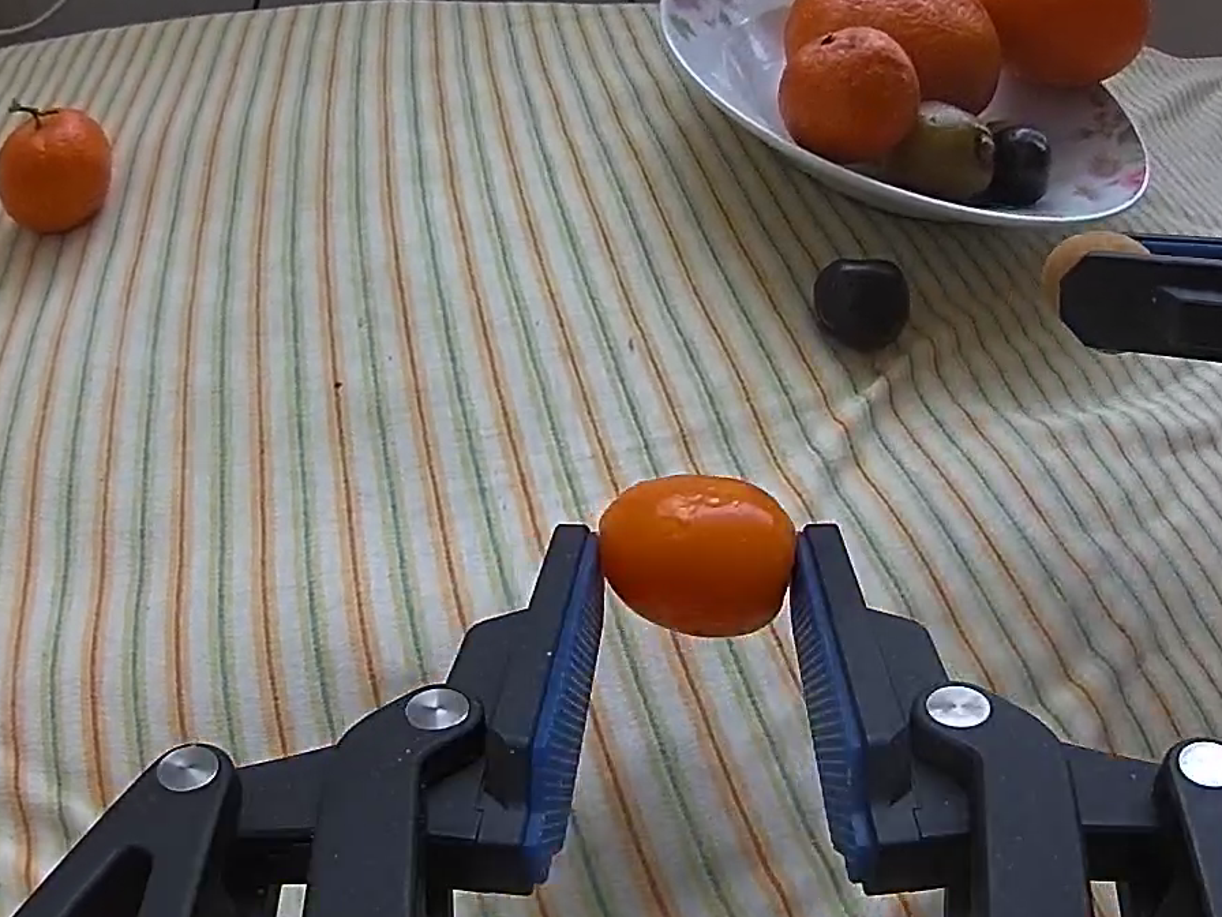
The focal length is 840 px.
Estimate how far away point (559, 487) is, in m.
0.17
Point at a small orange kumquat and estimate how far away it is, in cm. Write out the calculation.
Pixel: (697, 554)
Edges: (599, 548), (793, 563)
Size in pixels = √((793 − 599)² + (563 − 548)²) = 195 px
True size ≈ 2.7 cm
Distance from the camera = focal length × true size / size in pixels = 840 × 2.7 / 195 = 11.6 cm
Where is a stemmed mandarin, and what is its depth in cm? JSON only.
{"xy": [53, 168], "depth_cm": 17.8}
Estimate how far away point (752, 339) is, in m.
0.21
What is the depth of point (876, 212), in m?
0.26
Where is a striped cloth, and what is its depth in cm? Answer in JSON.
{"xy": [306, 452], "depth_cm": 16.4}
